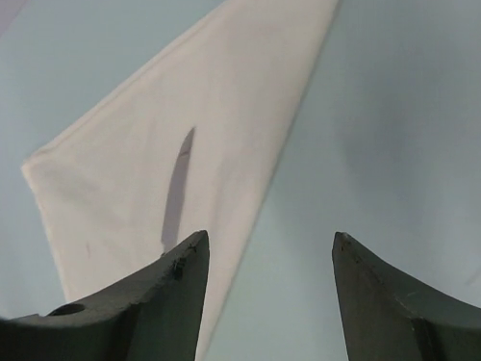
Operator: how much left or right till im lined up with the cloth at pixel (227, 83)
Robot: left: 0.03m
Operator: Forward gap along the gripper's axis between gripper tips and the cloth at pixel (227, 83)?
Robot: 0.17m
